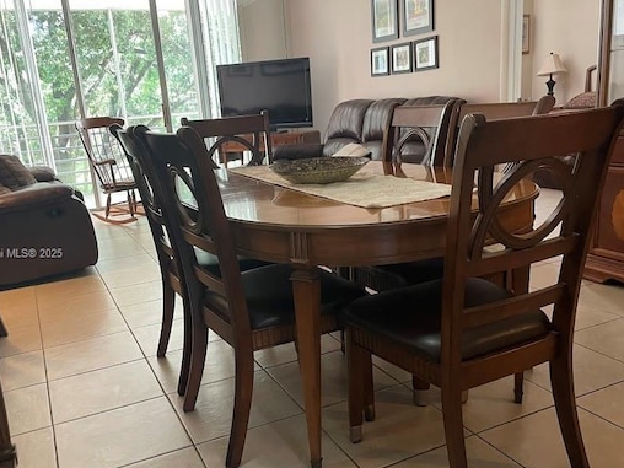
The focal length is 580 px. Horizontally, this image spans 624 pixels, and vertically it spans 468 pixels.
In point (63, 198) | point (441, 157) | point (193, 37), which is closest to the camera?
point (441, 157)

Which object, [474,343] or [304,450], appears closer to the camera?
[474,343]

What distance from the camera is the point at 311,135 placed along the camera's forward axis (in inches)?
248

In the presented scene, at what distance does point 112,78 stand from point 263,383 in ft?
17.2

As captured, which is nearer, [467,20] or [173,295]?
[173,295]

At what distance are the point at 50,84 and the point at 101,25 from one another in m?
0.85

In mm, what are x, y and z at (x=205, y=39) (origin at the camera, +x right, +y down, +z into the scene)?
(-1226, -2231, 6749)

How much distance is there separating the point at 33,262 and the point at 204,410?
2.18 meters

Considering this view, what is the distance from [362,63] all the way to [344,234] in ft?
15.4

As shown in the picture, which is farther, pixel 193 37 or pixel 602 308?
pixel 193 37

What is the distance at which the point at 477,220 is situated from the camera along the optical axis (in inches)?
49.6

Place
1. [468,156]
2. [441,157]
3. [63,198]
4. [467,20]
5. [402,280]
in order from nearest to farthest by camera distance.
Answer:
[468,156], [402,280], [441,157], [63,198], [467,20]

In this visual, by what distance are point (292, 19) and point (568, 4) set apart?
389 centimetres

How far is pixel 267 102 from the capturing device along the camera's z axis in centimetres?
644

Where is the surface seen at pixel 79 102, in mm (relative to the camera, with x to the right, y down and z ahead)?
(-2520, -1420, 6290)

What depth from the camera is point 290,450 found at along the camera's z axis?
1.75 meters

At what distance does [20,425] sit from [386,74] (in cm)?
441

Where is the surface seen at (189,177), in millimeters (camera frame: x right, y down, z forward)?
(-342, -157, 1623)

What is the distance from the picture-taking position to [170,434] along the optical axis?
1.87 meters

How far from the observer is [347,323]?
5.41ft

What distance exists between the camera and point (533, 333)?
57.6 inches

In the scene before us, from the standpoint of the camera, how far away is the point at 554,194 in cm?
563

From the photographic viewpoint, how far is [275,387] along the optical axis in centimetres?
215
